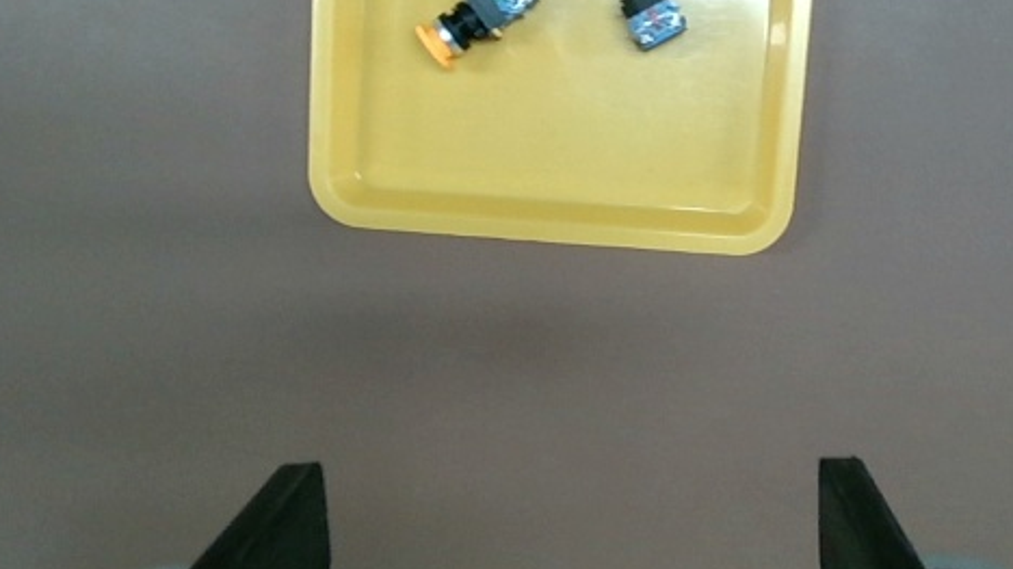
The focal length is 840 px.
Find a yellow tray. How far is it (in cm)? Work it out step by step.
Pixel: (559, 135)
Endpoints: (315, 25), (803, 60)
Size in pixels = √((803 - 315)² + (60 - 25)²) = 489 px
True size ≈ 32.8 cm
Distance from the camera = focal length × true size / size in pixels = 840 × 32.8 / 489 = 56.3 cm
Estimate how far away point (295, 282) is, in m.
0.614
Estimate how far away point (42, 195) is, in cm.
61.4
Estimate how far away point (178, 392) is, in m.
0.628
